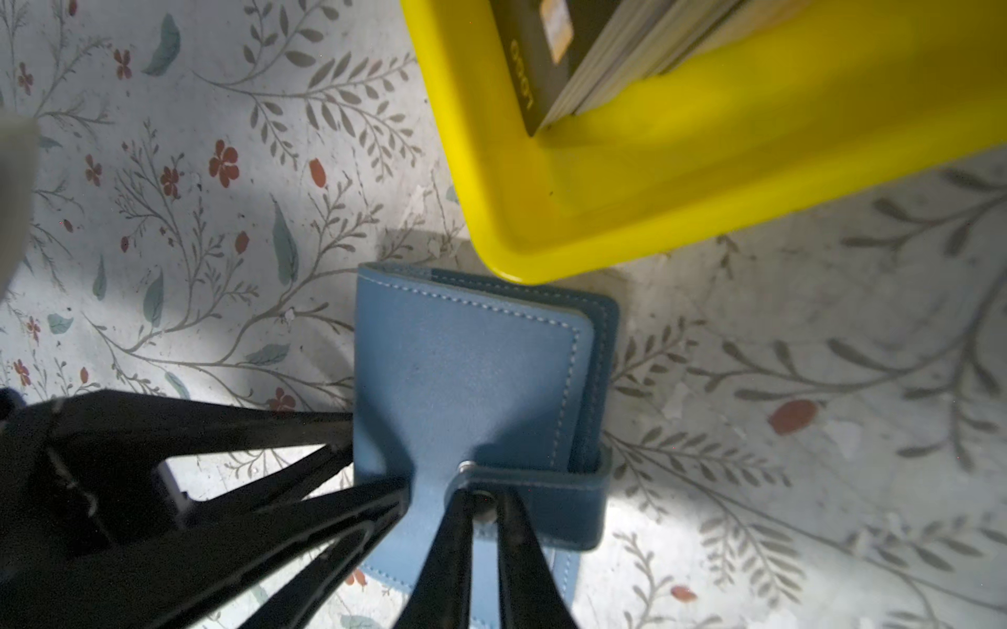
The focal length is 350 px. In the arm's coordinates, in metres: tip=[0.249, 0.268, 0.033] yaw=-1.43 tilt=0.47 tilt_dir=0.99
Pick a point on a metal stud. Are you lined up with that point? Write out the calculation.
Metal stud: at (465, 467)
Going straight down, the gripper lands at: (490, 510)
Error right in the picture ~ -0.009 m
Error up in the picture ~ 0.007 m
Picture right, in the arm's axes = (cos(yaw), sin(yaw)) = (cos(-1.43), sin(-1.43)) = (0.140, -0.990)
Picture up, in the arm's axes = (-sin(yaw), cos(yaw)) = (0.990, 0.140)
Move = error right * picture right + error up * picture up = -0.009 * (0.140, -0.990) + 0.007 * (0.990, 0.140) = (0.006, 0.010) m
Target = tip + move = (0.249, 0.268) + (0.006, 0.010) = (0.255, 0.278) m
Length of the move = sqrt(0.006**2 + 0.010**2) = 0.012 m
Lined up (within 0.02 m)? 0.012 < 0.02, so yes
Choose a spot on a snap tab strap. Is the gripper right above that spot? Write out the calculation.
Snap tab strap: at (549, 503)
Going straight down, the gripper lands at: (490, 510)
Error right in the picture ~ 0.016 m
Error up in the picture ~ 0.004 m
Picture right, in the arm's axes = (cos(yaw), sin(yaw)) = (cos(-1.43), sin(-1.43)) = (0.140, -0.990)
Picture up, in the arm's axes = (-sin(yaw), cos(yaw)) = (0.990, 0.140)
Move = error right * picture right + error up * picture up = 0.016 * (0.140, -0.990) + 0.004 * (0.990, 0.140) = (0.006, -0.015) m
Target = tip + move = (0.249, 0.268) + (0.006, -0.015) = (0.255, 0.253) m
Length of the move = sqrt(0.006**2 + (-0.015)**2) = 0.016 m
Lined up (within 0.02 m)? 0.016 < 0.02, so yes
